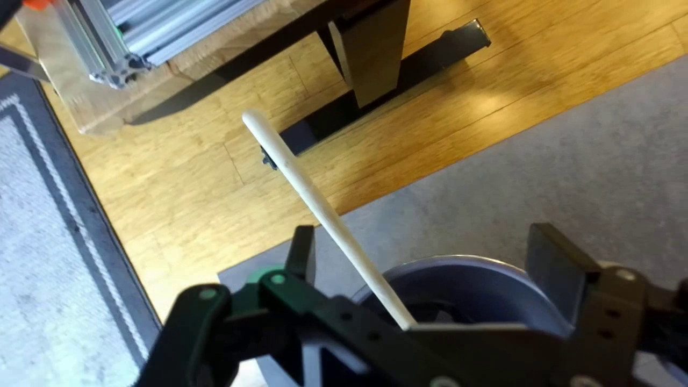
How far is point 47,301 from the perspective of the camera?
1.199 metres

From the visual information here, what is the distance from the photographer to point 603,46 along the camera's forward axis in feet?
3.432

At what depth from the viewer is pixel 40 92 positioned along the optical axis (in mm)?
1194

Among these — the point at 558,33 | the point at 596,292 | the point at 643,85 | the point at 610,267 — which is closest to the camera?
the point at 596,292

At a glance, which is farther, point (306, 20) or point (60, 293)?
point (60, 293)

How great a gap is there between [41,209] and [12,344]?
0.427m

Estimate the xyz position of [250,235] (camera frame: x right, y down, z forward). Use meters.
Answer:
(-0.282, 0.116, 1.152)

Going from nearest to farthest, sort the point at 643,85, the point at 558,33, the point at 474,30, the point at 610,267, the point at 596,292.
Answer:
the point at 596,292 → the point at 610,267 → the point at 643,85 → the point at 474,30 → the point at 558,33

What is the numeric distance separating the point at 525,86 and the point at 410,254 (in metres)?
0.906

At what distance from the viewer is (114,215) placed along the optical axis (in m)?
1.193

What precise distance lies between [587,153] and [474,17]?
869 mm

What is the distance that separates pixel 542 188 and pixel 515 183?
0.023 meters

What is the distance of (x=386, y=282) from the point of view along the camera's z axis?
0.263 m

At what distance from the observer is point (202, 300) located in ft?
0.341

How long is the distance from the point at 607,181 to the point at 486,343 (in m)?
0.307

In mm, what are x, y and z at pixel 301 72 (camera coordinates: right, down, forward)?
(-131, -350, 1122)

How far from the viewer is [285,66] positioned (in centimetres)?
112.4

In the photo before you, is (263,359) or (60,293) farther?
(60,293)

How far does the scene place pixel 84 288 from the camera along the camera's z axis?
1.188 m

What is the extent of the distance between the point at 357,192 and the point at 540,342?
1.026m

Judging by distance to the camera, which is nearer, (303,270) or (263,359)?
(303,270)

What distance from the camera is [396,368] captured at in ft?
0.240

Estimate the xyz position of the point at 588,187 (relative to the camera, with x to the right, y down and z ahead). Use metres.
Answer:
(0.203, -0.007, 0.333)
